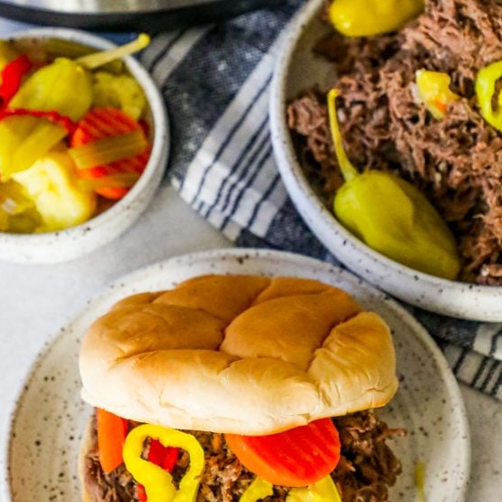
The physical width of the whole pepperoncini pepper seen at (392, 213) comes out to 27 mm.
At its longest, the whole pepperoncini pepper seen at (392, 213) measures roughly 82 mm.
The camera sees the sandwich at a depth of 505 mm.
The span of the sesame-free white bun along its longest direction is 106 mm.
